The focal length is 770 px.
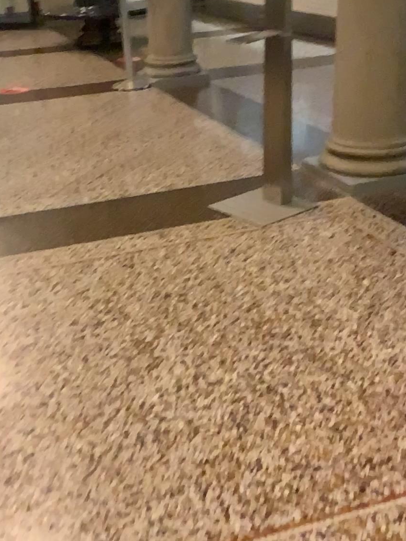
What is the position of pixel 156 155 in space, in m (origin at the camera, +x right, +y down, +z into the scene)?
(-0.28, -0.70, 4.64)

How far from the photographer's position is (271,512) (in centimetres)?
189

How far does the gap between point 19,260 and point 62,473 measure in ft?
5.08

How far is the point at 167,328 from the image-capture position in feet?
9.06

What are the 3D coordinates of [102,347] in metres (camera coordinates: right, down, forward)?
(-0.35, 0.26, 2.65)

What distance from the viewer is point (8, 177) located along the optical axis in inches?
175

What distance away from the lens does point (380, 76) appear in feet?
12.5

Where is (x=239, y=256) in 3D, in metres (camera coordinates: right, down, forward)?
(0.16, -0.06, 3.34)

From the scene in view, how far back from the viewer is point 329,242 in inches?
136

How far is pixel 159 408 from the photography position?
7.55 ft

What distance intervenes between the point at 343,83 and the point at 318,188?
540 millimetres

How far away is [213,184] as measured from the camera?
4107 mm

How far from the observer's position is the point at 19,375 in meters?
2.50

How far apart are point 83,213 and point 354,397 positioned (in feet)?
6.42

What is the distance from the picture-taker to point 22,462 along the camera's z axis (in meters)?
2.08
